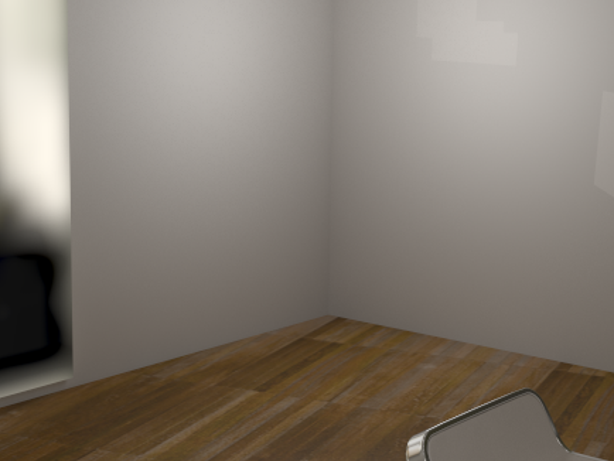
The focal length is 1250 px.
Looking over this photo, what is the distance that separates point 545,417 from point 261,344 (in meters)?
3.62

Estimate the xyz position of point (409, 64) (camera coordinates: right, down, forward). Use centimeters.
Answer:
(49, -79, 595)

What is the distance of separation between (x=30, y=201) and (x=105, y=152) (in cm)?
44

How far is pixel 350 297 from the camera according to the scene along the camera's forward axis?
250 inches

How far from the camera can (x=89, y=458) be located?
434cm

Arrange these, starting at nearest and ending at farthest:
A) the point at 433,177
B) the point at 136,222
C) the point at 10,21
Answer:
the point at 10,21 < the point at 136,222 < the point at 433,177

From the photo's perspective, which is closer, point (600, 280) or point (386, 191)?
point (600, 280)

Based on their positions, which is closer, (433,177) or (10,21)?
(10,21)

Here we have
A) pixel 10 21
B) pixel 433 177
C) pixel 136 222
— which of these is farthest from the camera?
pixel 433 177

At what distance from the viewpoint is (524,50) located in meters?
5.56

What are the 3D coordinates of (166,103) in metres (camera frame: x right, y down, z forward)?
(-0.60, -0.54, 5.38)

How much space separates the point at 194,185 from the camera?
219 inches

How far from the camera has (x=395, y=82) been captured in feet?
19.7

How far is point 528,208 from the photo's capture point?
18.5 ft

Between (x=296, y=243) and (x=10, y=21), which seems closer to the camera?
(x=10, y=21)

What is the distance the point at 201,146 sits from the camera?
18.3 ft

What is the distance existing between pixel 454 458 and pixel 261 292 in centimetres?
398

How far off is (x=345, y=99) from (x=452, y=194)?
0.76m

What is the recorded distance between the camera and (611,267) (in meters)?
5.42

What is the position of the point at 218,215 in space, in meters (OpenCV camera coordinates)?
(-0.40, -0.07, 5.72)

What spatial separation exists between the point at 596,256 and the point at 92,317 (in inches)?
85.8

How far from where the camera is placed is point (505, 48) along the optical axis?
5.62m

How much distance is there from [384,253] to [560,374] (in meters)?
1.16
